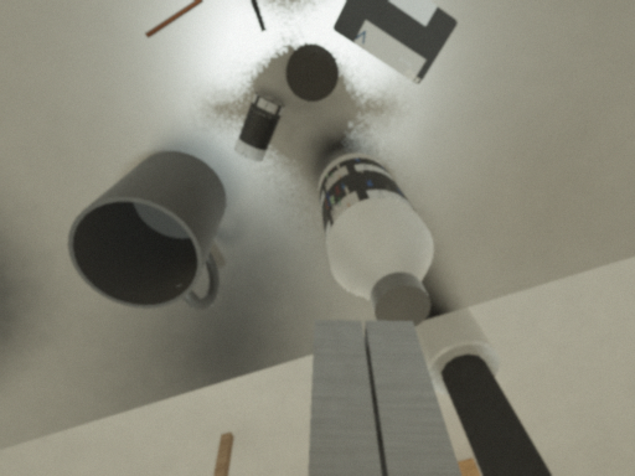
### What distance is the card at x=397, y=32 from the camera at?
Close to 0.308 m.

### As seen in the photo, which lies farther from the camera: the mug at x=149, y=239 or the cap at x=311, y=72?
The mug is further away.

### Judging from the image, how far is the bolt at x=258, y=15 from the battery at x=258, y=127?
Somewhere around 0.081 m.

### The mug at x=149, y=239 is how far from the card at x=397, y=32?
0.277 m

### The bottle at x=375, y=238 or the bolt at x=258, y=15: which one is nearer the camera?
The bottle is in front.

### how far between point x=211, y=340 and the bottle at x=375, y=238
Close to 0.289 m.

